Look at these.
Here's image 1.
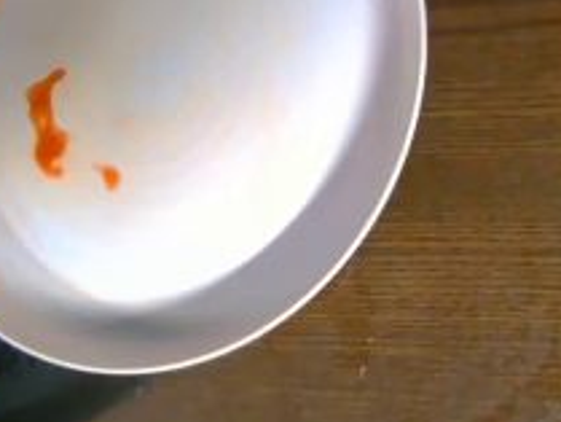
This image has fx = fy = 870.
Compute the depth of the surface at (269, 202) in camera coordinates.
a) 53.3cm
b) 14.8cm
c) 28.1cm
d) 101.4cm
c
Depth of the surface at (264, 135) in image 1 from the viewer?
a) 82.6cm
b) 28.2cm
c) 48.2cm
b
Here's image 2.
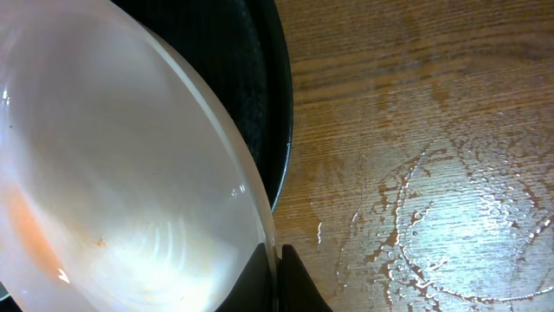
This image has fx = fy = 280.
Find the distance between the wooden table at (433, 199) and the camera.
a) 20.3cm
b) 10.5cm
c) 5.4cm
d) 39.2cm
a
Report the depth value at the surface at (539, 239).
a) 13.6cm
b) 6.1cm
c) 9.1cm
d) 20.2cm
d
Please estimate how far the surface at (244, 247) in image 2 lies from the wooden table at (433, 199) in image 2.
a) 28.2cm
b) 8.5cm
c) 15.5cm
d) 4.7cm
c
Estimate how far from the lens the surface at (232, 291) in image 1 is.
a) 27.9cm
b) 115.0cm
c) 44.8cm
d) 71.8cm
a
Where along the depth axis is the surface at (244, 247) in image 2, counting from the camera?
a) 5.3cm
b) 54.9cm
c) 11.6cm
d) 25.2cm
c
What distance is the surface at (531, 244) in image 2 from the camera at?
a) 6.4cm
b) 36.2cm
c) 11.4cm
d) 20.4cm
d
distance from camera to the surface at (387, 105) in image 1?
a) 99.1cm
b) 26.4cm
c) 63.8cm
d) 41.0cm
b
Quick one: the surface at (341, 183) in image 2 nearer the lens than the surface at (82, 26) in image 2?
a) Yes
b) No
b
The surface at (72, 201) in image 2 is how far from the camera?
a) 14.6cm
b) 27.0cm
a
